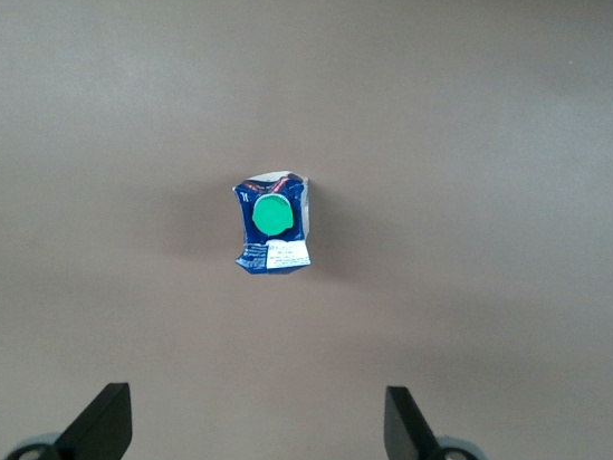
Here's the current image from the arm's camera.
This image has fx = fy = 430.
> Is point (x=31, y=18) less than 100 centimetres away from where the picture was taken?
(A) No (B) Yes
B
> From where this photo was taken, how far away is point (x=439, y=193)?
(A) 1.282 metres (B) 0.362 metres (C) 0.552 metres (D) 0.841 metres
C
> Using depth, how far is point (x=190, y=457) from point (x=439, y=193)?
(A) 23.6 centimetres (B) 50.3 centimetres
B
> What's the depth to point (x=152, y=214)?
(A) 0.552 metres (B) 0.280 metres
A
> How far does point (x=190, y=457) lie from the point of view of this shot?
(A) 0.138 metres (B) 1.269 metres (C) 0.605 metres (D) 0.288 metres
C
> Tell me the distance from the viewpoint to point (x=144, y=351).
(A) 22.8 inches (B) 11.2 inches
A
